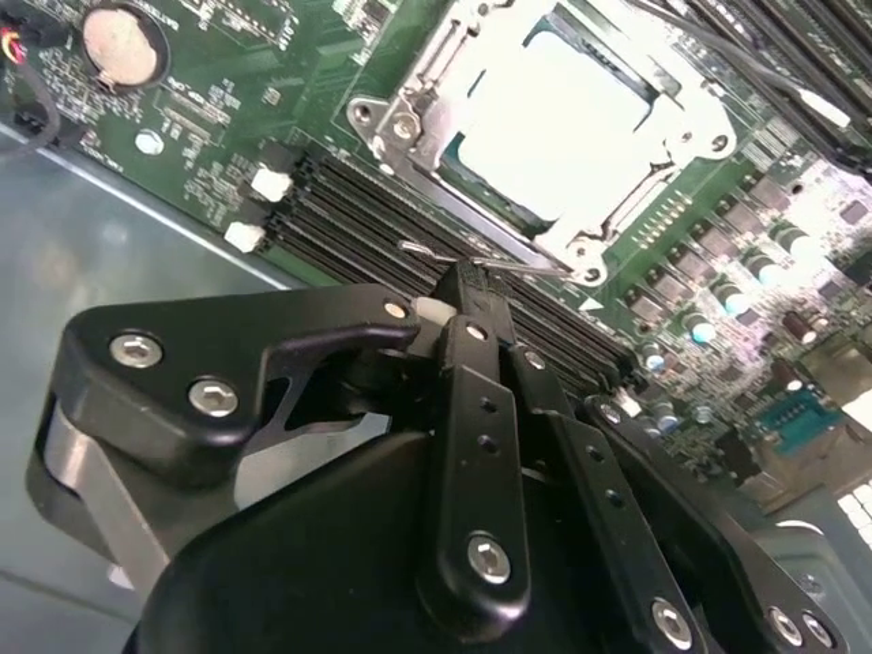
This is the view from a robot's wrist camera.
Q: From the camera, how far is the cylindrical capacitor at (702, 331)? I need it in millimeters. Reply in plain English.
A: Its depth is about 191 mm.
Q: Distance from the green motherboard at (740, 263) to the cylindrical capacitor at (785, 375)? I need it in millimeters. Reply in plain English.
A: About 51 mm, straight-line.
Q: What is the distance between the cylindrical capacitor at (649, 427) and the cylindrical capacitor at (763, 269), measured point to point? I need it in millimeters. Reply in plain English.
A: Around 76 mm, point to point.
